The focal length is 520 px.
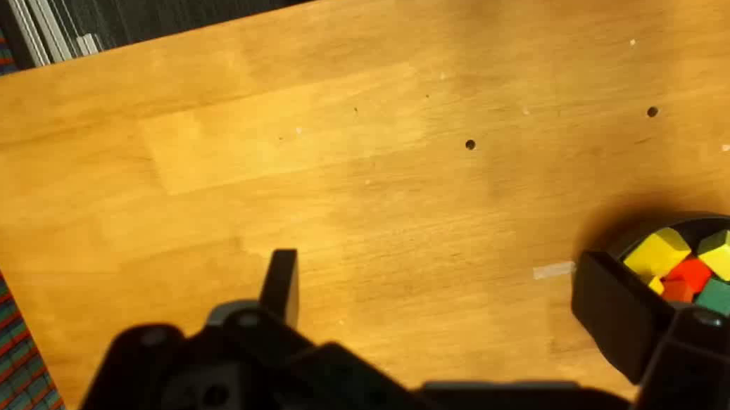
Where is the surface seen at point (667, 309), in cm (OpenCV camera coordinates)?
(7.4, 2.6, 12.8)

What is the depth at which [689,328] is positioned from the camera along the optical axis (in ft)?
0.37

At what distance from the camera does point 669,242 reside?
0.47m

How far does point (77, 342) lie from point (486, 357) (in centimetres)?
46.8

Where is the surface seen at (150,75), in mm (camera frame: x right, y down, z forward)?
(-203, -122, 488)

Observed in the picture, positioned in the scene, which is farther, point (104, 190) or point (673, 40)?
point (104, 190)

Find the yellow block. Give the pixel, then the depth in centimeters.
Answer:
(726,256), 46.6 centimeters

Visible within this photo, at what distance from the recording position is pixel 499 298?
1.747ft

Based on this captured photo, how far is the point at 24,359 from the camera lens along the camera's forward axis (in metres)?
1.03

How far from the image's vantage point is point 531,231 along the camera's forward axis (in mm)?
508

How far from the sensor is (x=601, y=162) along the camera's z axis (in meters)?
0.48

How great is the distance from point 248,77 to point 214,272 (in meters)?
0.21

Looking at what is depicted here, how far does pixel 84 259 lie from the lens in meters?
0.55

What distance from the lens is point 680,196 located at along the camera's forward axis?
0.49m

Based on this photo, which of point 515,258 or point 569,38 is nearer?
point 569,38

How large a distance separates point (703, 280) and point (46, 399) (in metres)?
1.20

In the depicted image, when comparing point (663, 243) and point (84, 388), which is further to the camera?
point (84, 388)

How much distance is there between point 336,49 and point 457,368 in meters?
0.35
